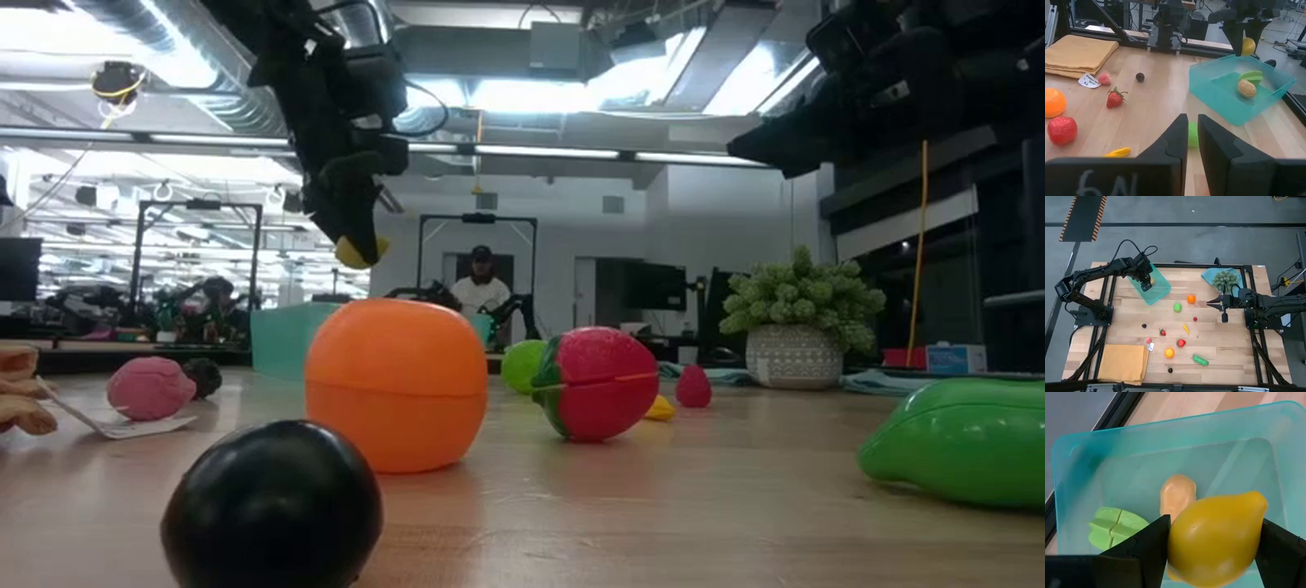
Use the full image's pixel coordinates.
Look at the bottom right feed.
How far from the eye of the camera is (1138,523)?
0.635 ft

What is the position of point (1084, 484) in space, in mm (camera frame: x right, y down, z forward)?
(-115, -7, 238)

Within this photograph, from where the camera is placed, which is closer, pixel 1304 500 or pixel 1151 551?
pixel 1151 551

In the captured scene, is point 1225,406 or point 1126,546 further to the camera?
point 1225,406

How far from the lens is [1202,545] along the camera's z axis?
74 mm

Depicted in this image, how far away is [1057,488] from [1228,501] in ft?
0.582

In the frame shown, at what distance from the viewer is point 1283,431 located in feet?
0.649

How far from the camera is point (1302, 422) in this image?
0.155 meters

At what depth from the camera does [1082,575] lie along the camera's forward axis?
38mm

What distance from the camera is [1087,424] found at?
258mm

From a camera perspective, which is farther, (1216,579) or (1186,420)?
(1186,420)

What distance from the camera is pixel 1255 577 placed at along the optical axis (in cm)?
20.2

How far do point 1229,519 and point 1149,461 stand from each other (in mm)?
183

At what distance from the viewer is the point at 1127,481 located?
240 mm

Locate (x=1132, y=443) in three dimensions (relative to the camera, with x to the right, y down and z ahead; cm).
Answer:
(-5.1, -5.6, 21.7)

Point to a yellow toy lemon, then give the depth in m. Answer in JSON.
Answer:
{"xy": [1215, 536], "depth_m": 0.073}

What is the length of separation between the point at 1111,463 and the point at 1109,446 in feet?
0.111

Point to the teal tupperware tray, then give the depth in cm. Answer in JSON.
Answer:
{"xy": [1299, 463], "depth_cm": 20.7}

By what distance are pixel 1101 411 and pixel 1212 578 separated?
0.260m
